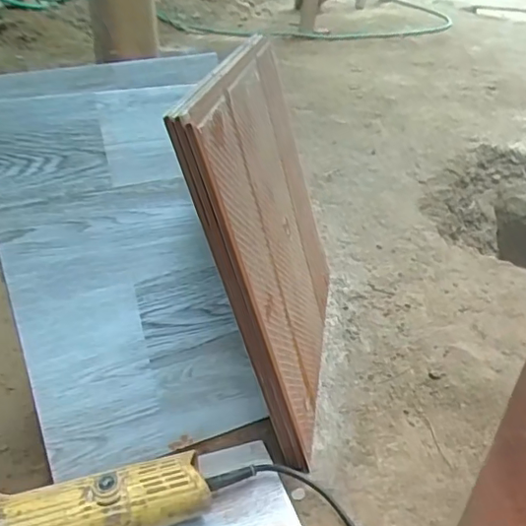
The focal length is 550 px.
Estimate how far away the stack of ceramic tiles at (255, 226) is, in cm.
66.3
